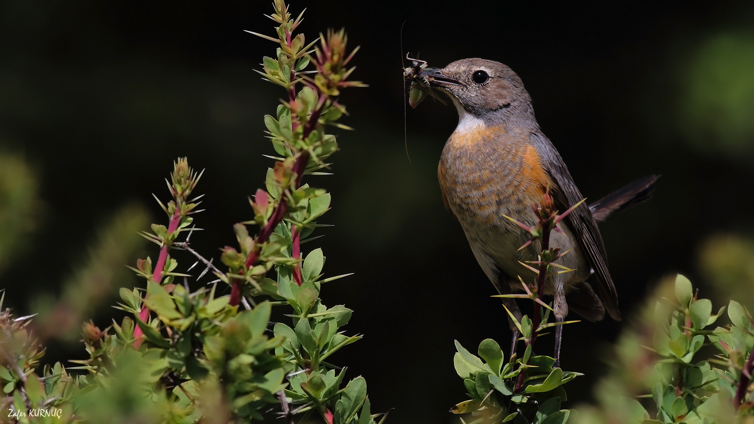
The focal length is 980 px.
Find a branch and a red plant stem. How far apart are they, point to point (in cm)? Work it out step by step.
Branch: at (158, 273), depth ≈ 41.0 cm
Red plant stem: at (281, 205), depth ≈ 37.2 cm
Gap across the image ≈ 6.2 cm
Depth gap = 41.0 - 37.2 = 3.8 cm
Total distance = √(gap across the image² + depth gap²) = √(6.2² + 3.8²) = 7.3 cm
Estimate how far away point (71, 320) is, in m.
0.374
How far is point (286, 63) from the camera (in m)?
0.427
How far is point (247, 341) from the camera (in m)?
0.361
